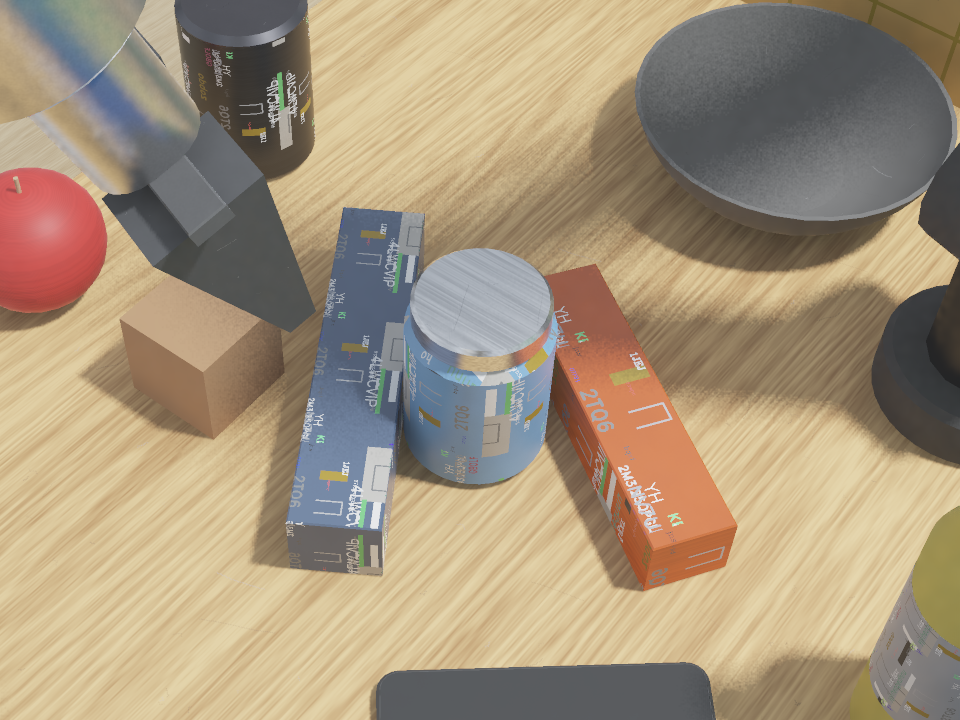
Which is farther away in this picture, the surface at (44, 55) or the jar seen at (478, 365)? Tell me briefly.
I think the jar seen at (478, 365).
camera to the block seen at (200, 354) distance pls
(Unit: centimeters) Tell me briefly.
Estimated at 77.9 cm.
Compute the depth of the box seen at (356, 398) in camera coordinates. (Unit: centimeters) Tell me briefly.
Estimated at 78.4 cm.
